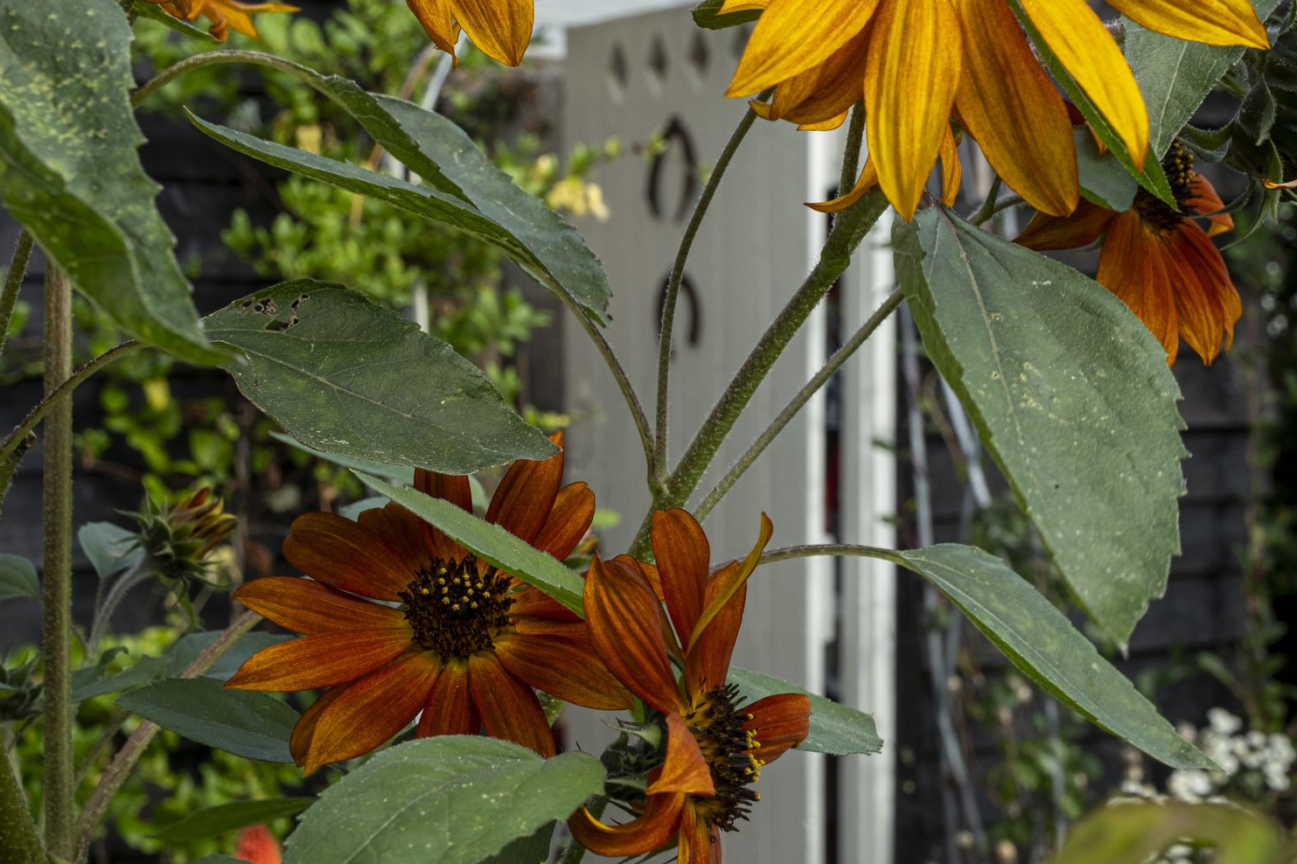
camera range to the green leaf at x=1056, y=405: 0.49m
the white wooden gate depth: 3.07m
